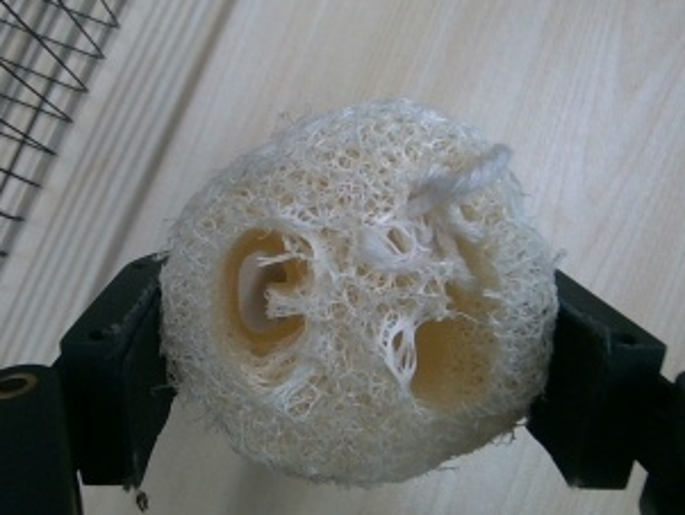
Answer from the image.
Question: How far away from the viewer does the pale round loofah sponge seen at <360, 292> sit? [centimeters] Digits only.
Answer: 7.6

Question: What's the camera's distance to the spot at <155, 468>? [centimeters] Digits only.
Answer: 16.6

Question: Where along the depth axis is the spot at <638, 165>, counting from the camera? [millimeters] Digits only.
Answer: 192

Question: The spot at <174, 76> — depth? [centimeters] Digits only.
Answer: 17.7

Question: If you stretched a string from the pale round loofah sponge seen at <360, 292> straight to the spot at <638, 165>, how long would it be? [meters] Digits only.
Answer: 0.161

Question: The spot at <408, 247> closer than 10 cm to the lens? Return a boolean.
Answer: true

